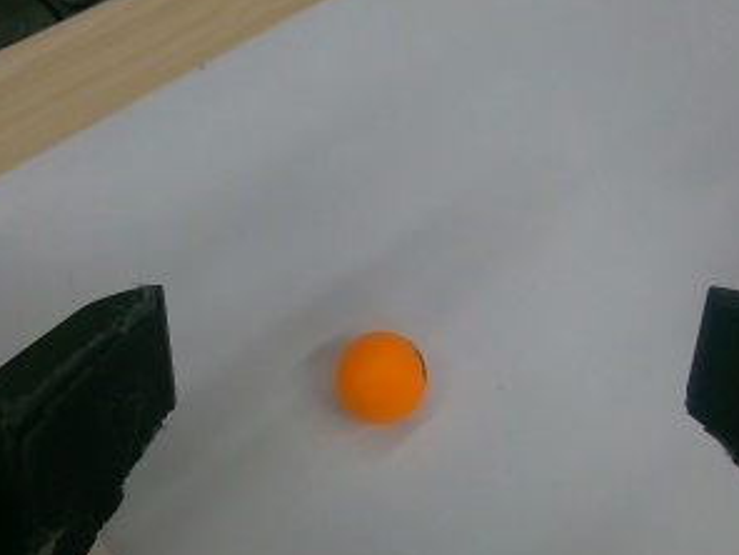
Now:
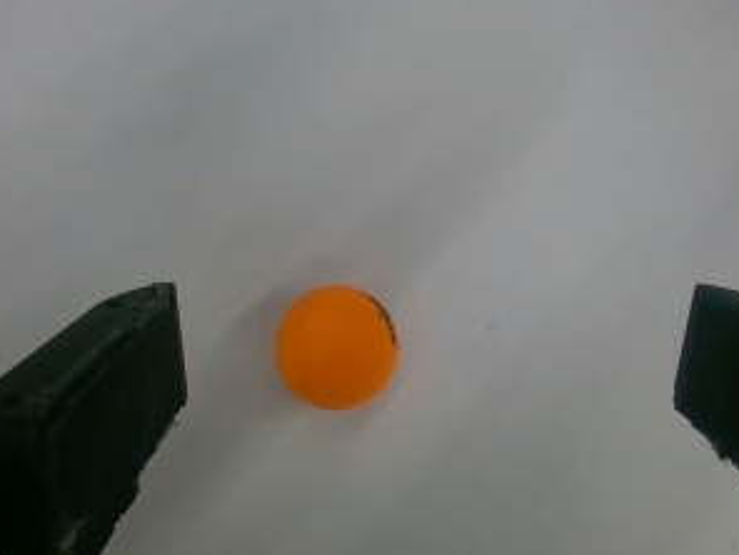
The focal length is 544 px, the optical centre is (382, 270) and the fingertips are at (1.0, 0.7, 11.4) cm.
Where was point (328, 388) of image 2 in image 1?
[370, 409]
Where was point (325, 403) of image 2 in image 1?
[367, 421]
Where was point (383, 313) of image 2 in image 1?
[417, 353]
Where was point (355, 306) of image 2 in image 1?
[397, 347]
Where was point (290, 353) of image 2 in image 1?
[345, 381]
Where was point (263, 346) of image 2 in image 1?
[324, 378]
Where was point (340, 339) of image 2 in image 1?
[386, 365]
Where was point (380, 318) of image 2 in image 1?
[415, 357]
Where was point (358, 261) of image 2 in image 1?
[401, 322]
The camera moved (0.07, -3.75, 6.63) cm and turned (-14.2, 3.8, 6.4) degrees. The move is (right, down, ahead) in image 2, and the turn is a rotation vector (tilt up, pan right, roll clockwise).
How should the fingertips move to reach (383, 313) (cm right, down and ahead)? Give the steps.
Same point in image 1: (417, 353)
Lens distortion: small
With the camera's turn undone = (417, 353) rotated by (14.2, -3.8, -6.4) degrees = (382, 215)
Parallax in y = 215 - 313 = -98 px
Pixels from centre = 215 - 270 = -55 px
Depth = (focal length · move down - pixels from centre · move ahead) / parallax = (544 · (-3.75) - (-55) · 6.63) / (-98) = (-2040 - (-364.65)) / (-98) = -1675.35 / (-98) = 17.1 cm
Right of the camera = (x - centre x) · depth / focal length = (383 - 382) · 17.1 / 544 = 0.0 cm
Down from the camera = (y - centre y) · depth / focal length = (313 - 270) · 17.1 / 544 = 1.4 cm
From the fingertips = (right, down, depth) - fingertips = (0.0, 1.4, 17.1) - (1.0, 0.7, 11.4) = (-1.0, 0.7, 5.7) cm
Between the fingers? no
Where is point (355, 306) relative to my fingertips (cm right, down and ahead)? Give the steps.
Same point in image 1: (397, 347)
Lens distortion: small
With the camera's turn undone = (397, 347) rotated by (14.2, -3.8, -6.4) degrees = (362, 212)
Parallax in y = 212 - 306 = -94 px
Pixels from centre = 212 - 270 = -58 px
Depth = (focal length · move down - pixels from centre · move ahead) / parallax = (544 · (-3.75) - (-58) · 6.63) / (-94) = (-2040 - (-384.54)) / (-94) = -1655.46 / (-94) = 17.6 cm
Right of the camera = (x - centre x) · depth / focal length = (355 - 382) · 17.6 / 544 = -0.9 cm
Down from the camera = (y - centre y) · depth / focal length = (306 - 270) · 17.6 / 544 = 1.2 cm
From the fingertips = (right, down, depth) - fingertips = (-0.9, 1.2, 17.6) - (1.0, 0.7, 11.4) = (-1.9, 0.5, 6.2) cm
Between the fingers? no
